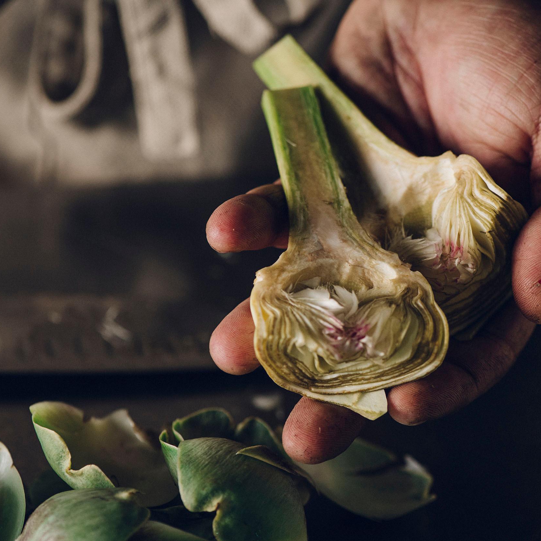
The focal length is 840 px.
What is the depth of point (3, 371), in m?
0.38
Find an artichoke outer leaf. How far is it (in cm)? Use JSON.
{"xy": [101, 452], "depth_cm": 27.2}
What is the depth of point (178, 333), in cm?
39.9
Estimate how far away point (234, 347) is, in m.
0.29
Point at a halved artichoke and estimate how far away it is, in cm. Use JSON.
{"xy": [336, 282], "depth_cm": 29.1}
